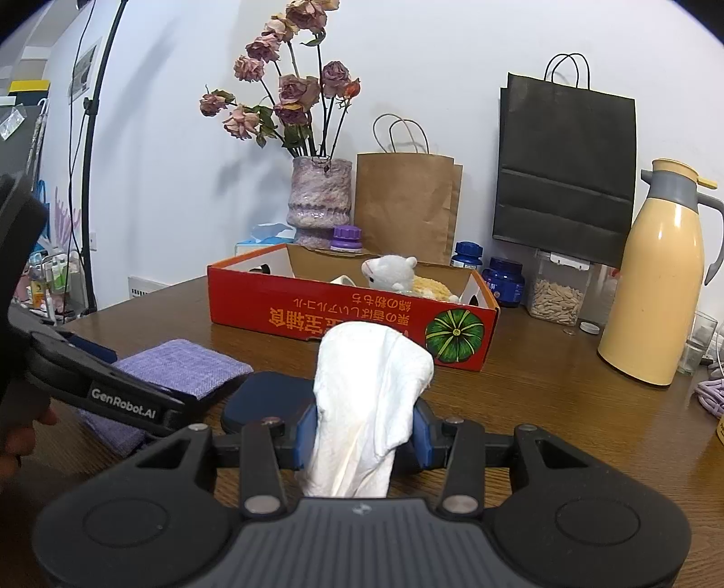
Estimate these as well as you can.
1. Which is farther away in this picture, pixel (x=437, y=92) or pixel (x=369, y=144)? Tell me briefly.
Of pixel (x=437, y=92) and pixel (x=369, y=144), the one sitting further away is pixel (x=369, y=144).
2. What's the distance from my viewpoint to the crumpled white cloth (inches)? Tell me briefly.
The depth of the crumpled white cloth is 6 inches.
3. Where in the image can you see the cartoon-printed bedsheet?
I can't spot any cartoon-printed bedsheet.
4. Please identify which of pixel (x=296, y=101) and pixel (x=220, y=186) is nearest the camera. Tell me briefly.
Out of pixel (x=296, y=101) and pixel (x=220, y=186), closest to the camera is pixel (x=296, y=101).
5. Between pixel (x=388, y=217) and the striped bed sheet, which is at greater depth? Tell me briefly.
There isn't a striped bed sheet in this view.
